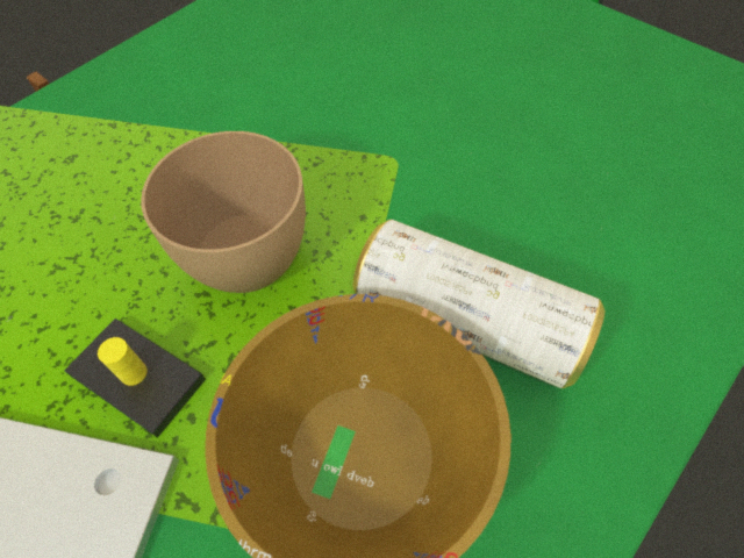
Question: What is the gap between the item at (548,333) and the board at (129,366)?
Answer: 9.9cm

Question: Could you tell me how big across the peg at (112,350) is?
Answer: 1.5cm

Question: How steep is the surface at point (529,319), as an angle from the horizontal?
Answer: 27°

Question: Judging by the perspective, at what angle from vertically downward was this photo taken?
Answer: 33°

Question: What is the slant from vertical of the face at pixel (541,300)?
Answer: 89°

